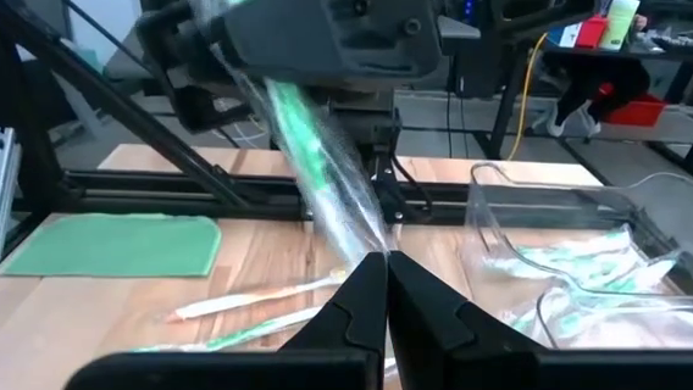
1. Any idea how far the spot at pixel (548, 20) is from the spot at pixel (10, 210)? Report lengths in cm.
approx. 51.4cm
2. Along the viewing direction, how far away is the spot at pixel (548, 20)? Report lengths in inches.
approx. 5.4in
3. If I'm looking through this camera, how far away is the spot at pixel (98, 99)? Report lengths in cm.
approx. 40.1cm
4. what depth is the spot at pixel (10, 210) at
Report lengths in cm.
approx. 41.6cm
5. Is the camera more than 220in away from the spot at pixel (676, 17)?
no
